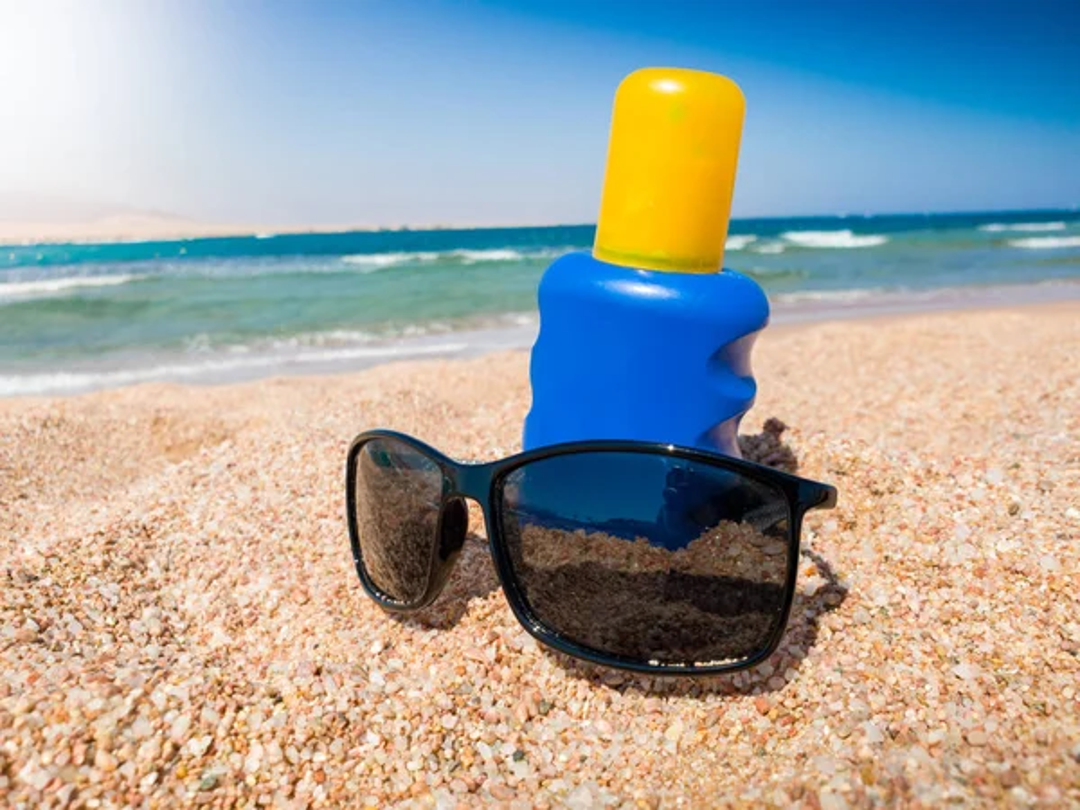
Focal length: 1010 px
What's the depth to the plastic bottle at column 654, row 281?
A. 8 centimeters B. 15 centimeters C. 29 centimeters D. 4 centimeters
C
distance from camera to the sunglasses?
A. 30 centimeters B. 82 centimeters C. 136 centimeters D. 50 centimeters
A
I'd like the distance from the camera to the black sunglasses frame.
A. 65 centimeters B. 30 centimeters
B
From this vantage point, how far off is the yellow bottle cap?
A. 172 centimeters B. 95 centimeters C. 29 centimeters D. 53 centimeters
C
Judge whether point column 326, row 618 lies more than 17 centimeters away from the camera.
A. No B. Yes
B
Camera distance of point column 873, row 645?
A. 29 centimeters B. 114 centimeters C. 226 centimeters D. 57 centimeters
A
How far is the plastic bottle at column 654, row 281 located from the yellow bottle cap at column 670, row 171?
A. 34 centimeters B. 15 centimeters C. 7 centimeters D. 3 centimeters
D
